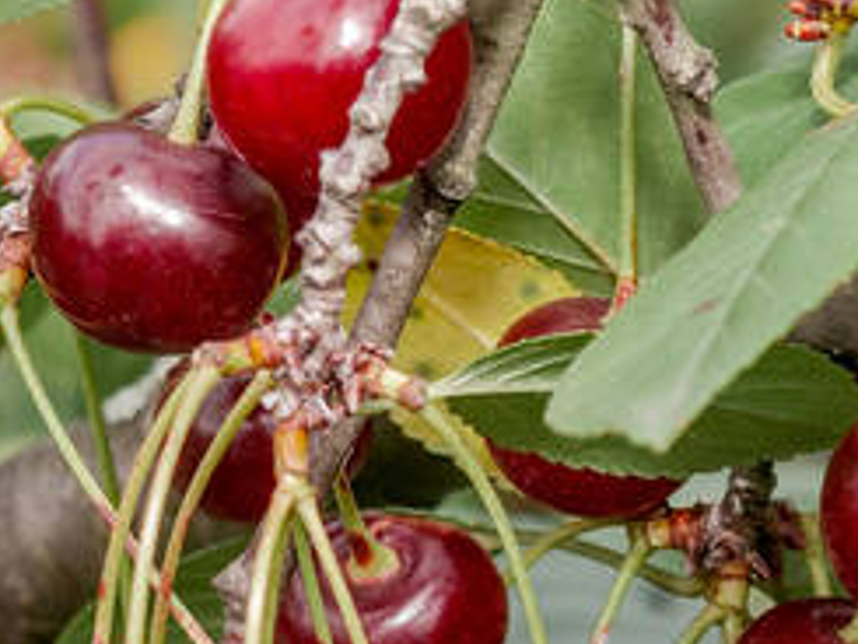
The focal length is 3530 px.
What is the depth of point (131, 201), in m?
0.275
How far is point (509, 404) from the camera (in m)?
0.288
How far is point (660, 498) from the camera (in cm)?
30.8
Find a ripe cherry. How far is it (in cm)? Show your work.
Pixel: (327, 68)
Endpoints: (215, 117), (460, 22)
Size in the image = sqrt((460 - 215)^2 + (117 - 22)^2) = 263 px
Physical size ≈ 2.0 cm
Depth = focal length * physical size / size in the image = 3530 * 2.0 / 263 = 26.8 cm
